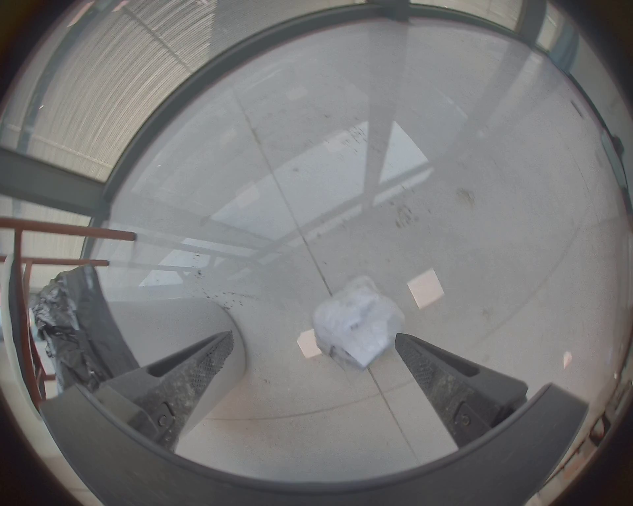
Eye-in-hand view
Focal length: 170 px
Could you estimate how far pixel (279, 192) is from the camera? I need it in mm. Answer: 279 mm.
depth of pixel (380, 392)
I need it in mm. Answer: 204 mm.
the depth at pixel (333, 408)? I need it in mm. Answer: 219 mm.
